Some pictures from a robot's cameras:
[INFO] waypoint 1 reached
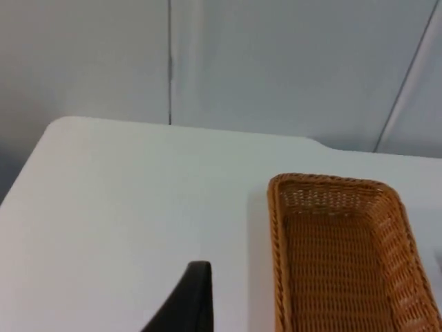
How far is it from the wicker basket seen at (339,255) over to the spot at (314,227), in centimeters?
5.6 centimetres.

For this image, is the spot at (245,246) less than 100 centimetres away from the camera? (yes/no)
Yes.

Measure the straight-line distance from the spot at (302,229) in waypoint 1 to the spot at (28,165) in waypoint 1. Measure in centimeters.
43.9 centimetres.

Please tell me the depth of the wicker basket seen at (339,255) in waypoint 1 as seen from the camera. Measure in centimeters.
58.2 centimetres.

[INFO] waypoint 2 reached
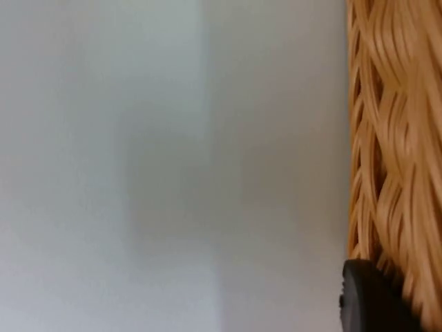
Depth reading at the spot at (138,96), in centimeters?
12.5 centimetres.

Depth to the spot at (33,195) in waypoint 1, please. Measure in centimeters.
63.0 centimetres.

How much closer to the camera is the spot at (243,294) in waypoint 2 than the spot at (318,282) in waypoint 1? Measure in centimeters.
40.7 centimetres.

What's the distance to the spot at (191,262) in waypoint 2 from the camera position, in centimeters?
13.6 centimetres.

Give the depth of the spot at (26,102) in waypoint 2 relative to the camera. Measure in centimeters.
11.9 centimetres.

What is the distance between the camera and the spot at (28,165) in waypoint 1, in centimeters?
67.8 centimetres.

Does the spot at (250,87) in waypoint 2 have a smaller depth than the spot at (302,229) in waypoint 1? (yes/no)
Yes.

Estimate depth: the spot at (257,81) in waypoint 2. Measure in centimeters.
13.3 centimetres.

